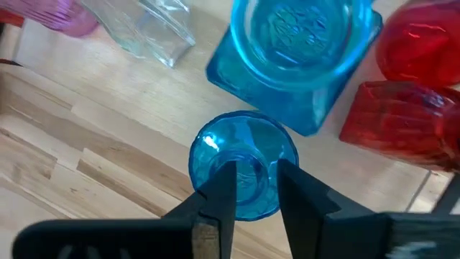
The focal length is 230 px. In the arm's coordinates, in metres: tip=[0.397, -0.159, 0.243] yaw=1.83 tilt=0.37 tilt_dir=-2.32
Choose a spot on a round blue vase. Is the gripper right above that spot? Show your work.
Round blue vase: at (244, 150)
Spot straight below the gripper: (257, 169)
Error right in the picture ≈ -0.006 m
Error up in the picture ≈ 0.009 m
Picture right, in the arm's axes = (cos(yaw), sin(yaw)) = (cos(1.83), sin(1.83)) = (-0.256, 0.967)
Picture up, in the arm's axes = (-sin(yaw), cos(yaw)) = (-0.967, -0.256)
Move = error right * picture right + error up * picture up = -0.006 * (-0.256, 0.967) + 0.009 * (-0.967, -0.256) = (-0.007, -0.008) m
Target = tip + move = (0.397, -0.159) + (-0.007, -0.008) = (0.390, -0.167) m
Distance to move = sqrt((-0.007)^2 + (-0.008)^2) = 0.011 m
Lined up (within 0.02 m)? 0.011 < 0.02, so yes
